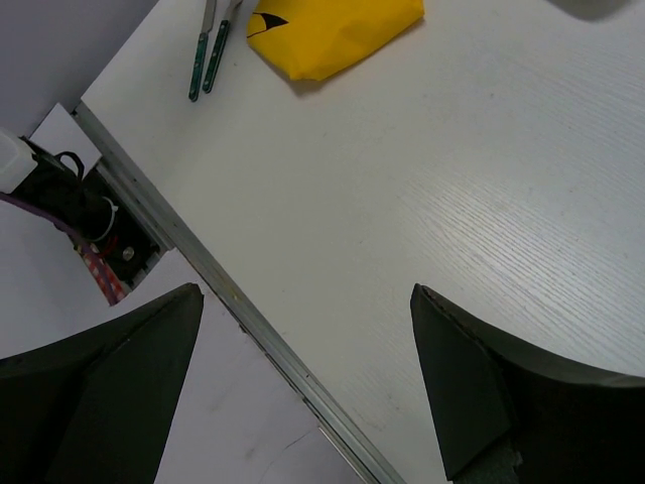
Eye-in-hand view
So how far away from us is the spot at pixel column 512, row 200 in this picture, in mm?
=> 375 millimeters
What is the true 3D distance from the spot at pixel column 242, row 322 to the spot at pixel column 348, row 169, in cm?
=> 21.2 centimeters
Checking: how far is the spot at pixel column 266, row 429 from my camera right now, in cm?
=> 40.6 centimeters
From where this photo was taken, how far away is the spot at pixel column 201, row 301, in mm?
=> 151 millimeters
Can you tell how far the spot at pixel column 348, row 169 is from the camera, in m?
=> 0.450 meters
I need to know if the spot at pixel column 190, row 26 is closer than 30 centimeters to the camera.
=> no
